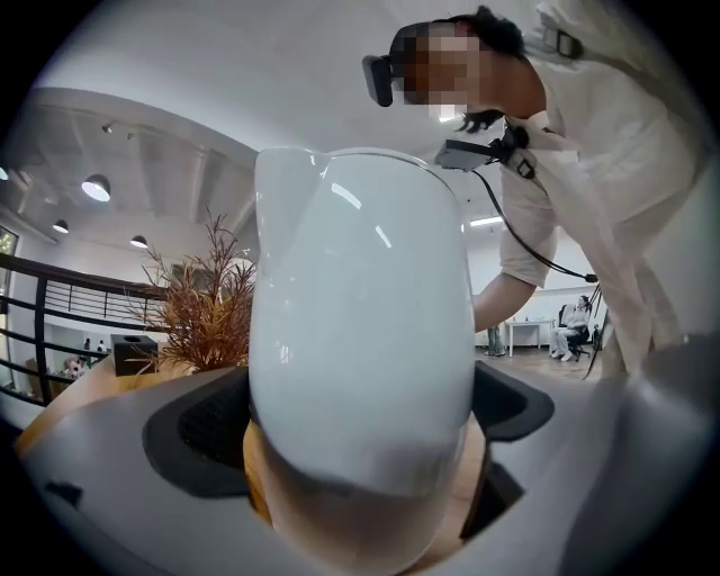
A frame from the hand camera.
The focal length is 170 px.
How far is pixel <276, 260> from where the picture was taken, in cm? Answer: Measured from the camera, pixel <276, 260> is 8.0 cm away.
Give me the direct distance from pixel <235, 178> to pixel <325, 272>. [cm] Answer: Measured in 3D, the distance from pixel <235, 178> to pixel <325, 272> is 461.9 cm.
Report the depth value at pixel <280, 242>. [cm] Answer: In this image, the depth of pixel <280, 242> is roughly 8.0 cm.
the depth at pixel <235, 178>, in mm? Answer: The estimated depth of pixel <235, 178> from the camera is 2858 mm.
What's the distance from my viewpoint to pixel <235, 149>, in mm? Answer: The z-distance from the camera to pixel <235, 149> is 990 mm.
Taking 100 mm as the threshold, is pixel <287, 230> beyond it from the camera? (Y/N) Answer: N
